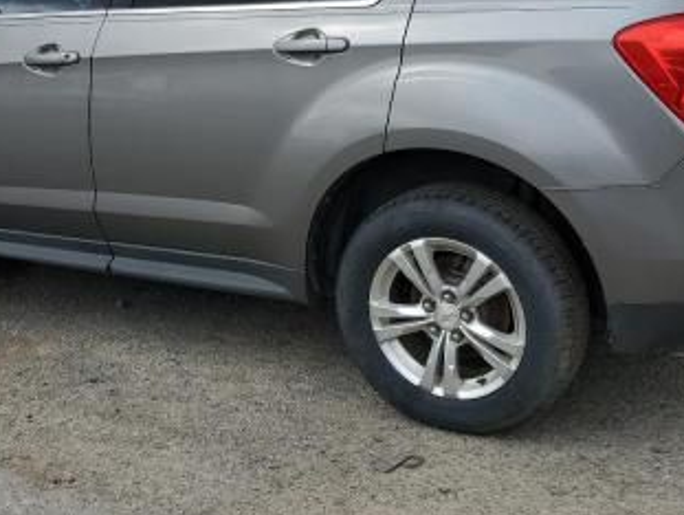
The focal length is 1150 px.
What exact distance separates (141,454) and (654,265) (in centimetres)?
163

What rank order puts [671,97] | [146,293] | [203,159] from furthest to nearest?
[146,293] → [203,159] → [671,97]

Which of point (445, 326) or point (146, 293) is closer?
point (445, 326)

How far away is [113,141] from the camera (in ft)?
13.1

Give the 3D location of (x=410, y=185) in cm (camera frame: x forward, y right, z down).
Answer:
(365, 21, -23)

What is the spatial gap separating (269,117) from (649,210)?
3.96ft

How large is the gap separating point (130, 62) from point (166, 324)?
1.20 meters

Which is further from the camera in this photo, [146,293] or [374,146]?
[146,293]

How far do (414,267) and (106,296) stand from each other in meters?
1.86

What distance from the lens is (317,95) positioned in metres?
3.57

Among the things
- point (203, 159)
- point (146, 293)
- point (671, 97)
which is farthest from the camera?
point (146, 293)

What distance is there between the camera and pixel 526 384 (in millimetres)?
3495

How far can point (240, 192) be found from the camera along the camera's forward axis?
3.81m

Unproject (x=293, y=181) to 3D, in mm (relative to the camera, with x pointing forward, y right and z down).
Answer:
(3681, -155, -243)

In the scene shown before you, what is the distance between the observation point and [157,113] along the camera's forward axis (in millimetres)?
3883

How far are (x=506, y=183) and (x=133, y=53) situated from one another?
1.36 m

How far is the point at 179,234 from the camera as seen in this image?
401 centimetres

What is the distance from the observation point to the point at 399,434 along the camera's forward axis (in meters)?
3.72

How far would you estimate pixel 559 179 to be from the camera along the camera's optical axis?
327cm

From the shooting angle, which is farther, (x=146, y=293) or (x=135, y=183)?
(x=146, y=293)

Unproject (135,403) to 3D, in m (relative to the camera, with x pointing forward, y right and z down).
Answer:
(3.96, -0.71, 0.50)

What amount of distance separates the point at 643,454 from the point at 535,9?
4.55 ft

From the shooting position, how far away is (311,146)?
3.60 m
